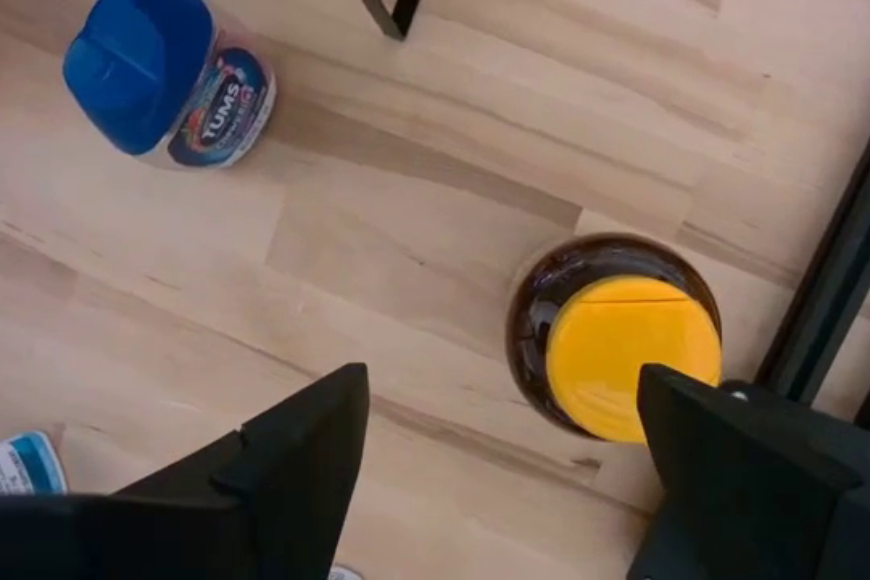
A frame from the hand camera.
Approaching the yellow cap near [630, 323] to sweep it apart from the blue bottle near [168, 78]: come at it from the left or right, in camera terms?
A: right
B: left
B

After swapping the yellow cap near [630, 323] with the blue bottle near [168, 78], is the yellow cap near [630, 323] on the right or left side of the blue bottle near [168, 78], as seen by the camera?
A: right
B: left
B

